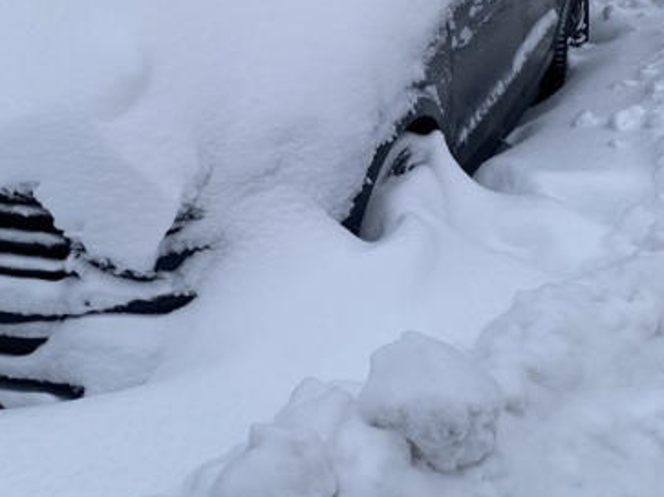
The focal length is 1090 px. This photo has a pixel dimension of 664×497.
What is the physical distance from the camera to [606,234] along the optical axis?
138 inches

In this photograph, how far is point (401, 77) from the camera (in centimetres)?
324

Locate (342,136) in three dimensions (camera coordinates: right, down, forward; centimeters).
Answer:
(3, -31, 300)

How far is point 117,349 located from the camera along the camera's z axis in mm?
2758

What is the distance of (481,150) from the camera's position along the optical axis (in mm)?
4324

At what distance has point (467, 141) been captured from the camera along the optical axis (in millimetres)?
3961

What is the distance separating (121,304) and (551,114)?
9.89 ft

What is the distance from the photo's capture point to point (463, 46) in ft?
12.3

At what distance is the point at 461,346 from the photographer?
275cm

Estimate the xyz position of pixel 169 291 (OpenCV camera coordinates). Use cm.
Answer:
(-41, 11, 277)

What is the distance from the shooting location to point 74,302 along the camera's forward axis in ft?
8.95

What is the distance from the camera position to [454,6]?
3601 mm

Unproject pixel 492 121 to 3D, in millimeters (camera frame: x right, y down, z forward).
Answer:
(639, -506, 4312)
